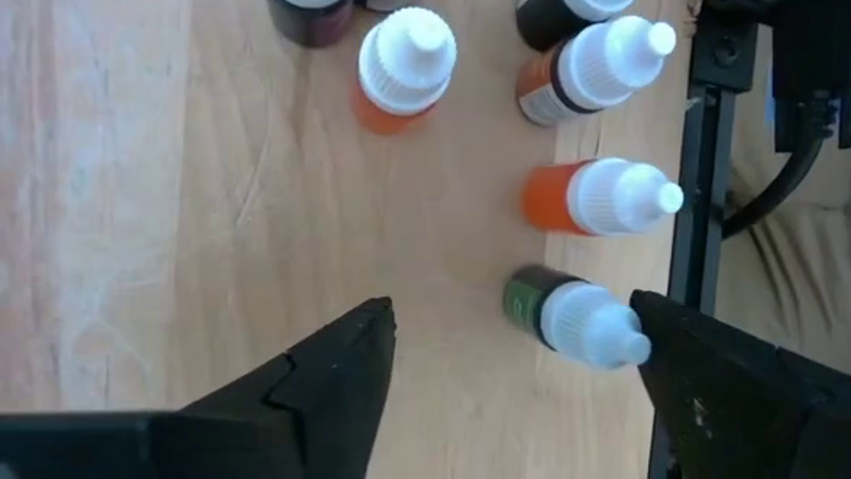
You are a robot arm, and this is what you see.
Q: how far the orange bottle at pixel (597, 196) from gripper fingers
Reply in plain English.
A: 1.3 inches.
